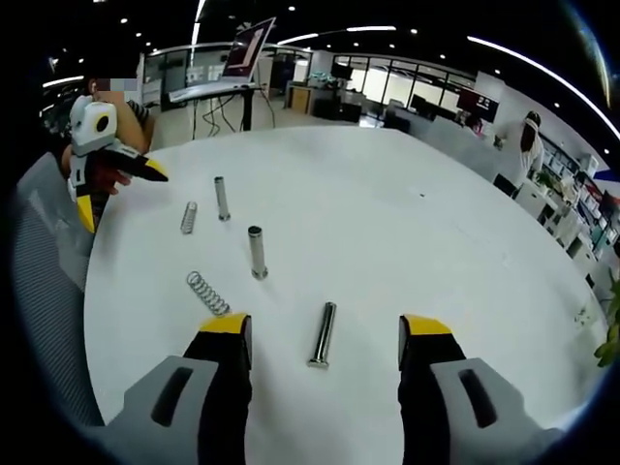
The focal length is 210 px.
Can you tell me whether the spot at pixel (452, 230) or the spot at pixel (444, 290) is closer to the camera? Answer in JSON.
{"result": "spot at pixel (444, 290)"}
From this vantage point, how far off is the spot at pixel (305, 287)? In cm, please. Answer in JSON.
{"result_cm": 19.2}
Estimate the camera's range to the spot at pixel (201, 143). In cm, please. Answer in JSON.
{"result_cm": 45.7}
Camera distance of the spot at pixel (172, 323)? In cm, please. Answer in JSON.
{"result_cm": 13.4}
Report the depth value at the spot at pixel (356, 148). In cm, please. Answer in JSON.
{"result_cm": 54.6}
How far off is the spot at pixel (422, 306) from whoever took this picture? In cm, please. Answer in JSON.
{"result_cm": 18.7}
